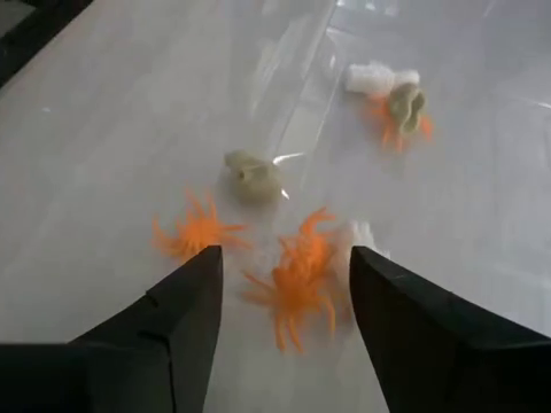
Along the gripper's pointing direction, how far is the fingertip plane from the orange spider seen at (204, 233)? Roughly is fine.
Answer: Around 24 millimeters
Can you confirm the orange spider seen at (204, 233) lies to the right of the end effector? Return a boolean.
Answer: False
